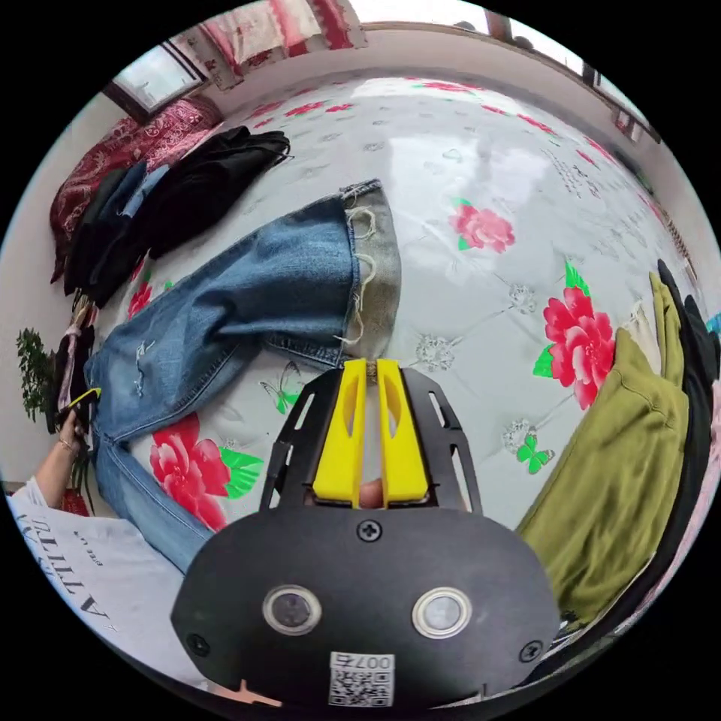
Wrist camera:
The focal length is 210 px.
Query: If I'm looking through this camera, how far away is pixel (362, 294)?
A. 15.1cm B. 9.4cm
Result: A
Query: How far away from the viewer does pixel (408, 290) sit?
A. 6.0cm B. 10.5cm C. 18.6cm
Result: C
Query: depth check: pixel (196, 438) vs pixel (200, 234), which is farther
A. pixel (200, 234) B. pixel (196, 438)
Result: A
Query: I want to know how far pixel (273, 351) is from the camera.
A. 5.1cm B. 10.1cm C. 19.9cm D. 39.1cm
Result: C
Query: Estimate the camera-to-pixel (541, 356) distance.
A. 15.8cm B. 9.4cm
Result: A
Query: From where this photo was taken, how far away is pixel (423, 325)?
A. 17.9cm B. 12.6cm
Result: A
